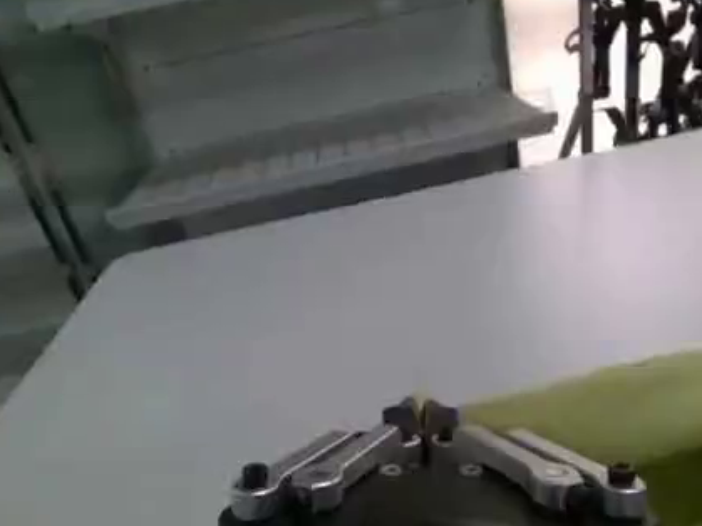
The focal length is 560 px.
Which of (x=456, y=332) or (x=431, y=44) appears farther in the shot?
(x=431, y=44)

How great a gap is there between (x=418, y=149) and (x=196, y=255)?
0.588 metres

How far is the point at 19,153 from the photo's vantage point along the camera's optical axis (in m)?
0.946

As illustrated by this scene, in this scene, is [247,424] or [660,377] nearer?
[660,377]

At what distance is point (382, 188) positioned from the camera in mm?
1424

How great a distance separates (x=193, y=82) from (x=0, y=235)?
1.753 feet

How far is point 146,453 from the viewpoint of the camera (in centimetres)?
34.9

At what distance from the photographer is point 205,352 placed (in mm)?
442

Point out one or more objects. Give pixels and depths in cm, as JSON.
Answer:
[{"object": "table", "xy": [354, 317], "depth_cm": 43.9}]

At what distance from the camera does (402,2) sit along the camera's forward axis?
130.0 cm

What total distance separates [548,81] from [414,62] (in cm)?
37.7

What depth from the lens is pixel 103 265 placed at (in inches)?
41.97

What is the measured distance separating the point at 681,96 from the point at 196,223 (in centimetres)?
117.6

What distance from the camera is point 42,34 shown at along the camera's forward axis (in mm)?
1035

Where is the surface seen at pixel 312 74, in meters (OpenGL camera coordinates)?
(-0.090, 0.452, -1.352)

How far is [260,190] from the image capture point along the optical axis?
3.583ft

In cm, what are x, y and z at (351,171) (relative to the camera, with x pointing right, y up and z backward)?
(0.2, 17.8, -109.2)

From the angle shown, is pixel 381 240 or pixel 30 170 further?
pixel 30 170
